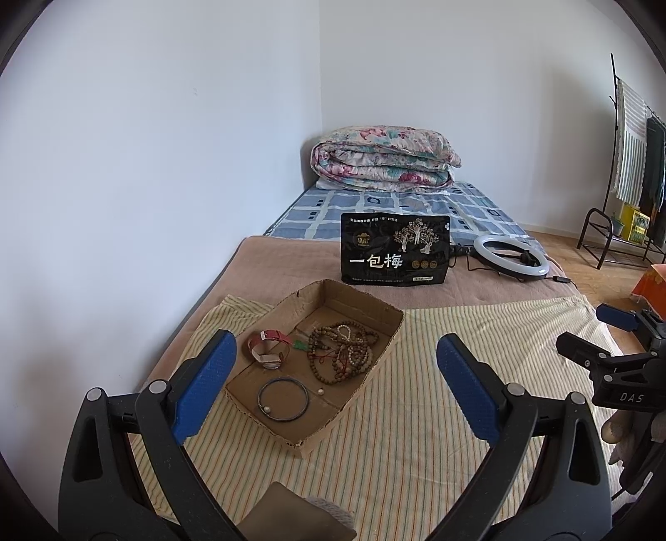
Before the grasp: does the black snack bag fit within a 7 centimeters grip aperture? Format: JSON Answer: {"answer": false}
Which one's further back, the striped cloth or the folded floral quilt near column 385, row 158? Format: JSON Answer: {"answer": "folded floral quilt"}
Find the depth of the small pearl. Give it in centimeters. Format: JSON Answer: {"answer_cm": 31.6}
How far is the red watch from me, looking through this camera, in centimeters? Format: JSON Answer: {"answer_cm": 37.7}
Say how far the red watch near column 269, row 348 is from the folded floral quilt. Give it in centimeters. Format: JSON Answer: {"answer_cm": 105.4}
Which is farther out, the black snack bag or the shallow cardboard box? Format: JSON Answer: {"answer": "black snack bag"}
